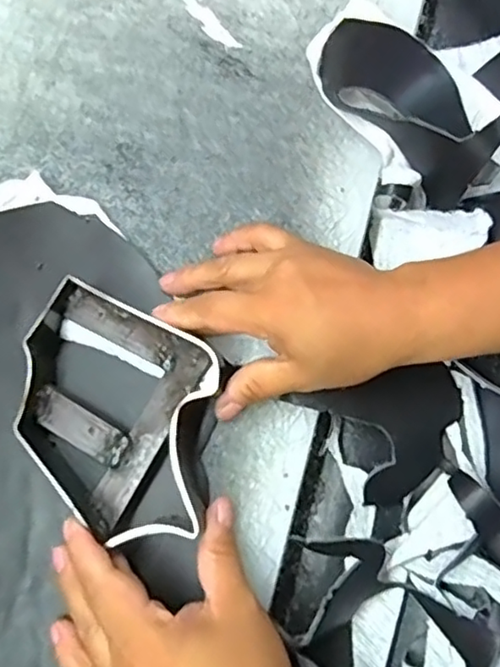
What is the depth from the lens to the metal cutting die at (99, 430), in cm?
34.9
